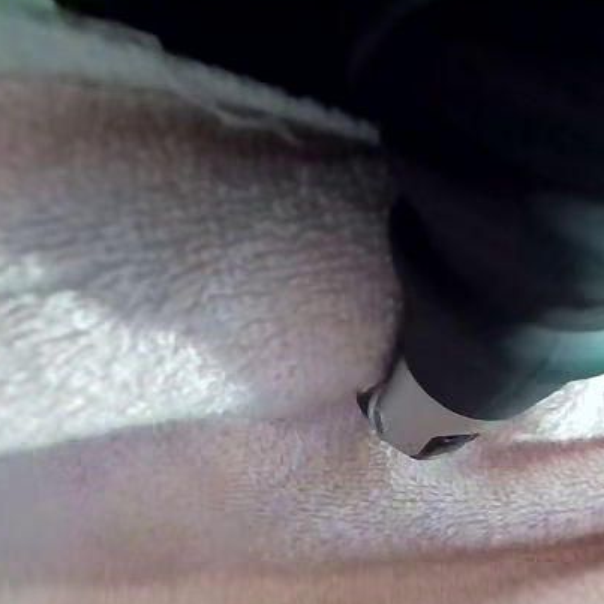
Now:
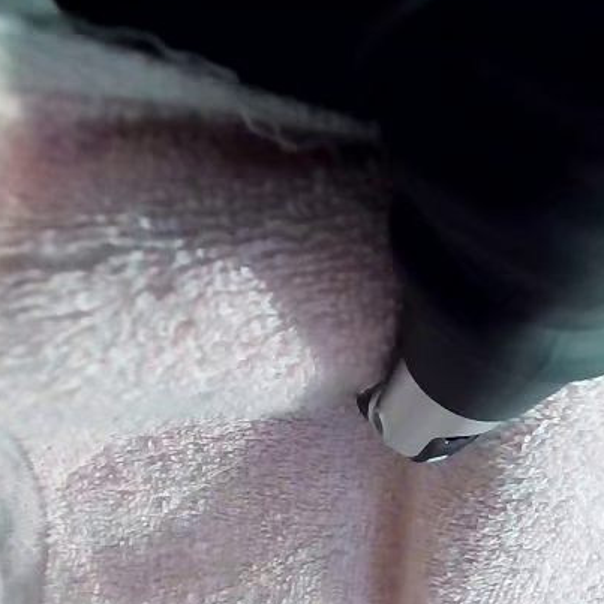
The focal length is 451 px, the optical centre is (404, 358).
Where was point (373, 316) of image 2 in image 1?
moved
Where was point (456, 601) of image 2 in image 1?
out of view
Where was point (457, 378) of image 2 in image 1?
on the gripper
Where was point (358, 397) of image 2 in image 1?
on the gripper
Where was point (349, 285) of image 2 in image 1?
moved
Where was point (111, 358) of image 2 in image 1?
moved
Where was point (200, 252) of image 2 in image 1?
moved
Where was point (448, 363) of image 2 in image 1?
on the gripper
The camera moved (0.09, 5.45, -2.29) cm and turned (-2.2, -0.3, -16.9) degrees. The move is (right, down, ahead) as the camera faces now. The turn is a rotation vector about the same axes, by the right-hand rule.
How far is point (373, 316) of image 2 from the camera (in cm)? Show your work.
Same point in image 1: it moved, so can't triangulate
Estimated depth ≈ 8.0 cm
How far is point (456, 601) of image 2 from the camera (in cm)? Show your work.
Same point in image 1: out of view, so can't triangulate
Estimated depth ≈ 12.4 cm
